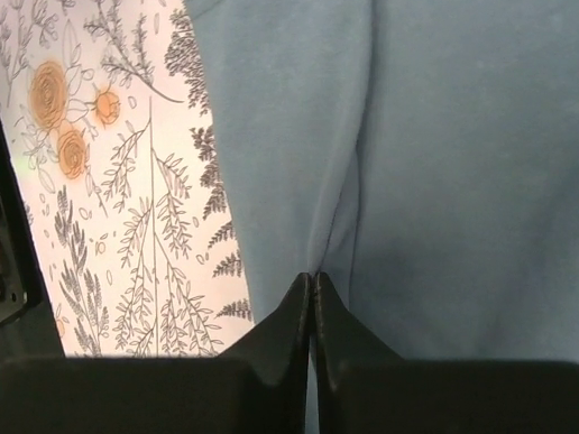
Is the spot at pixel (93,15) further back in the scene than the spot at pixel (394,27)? Yes.
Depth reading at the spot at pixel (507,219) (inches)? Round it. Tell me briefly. Approximately 5 inches.
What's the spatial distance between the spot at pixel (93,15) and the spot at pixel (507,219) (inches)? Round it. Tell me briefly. 9 inches or so.
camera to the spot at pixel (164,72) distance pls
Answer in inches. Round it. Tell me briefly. Approximately 8 inches.
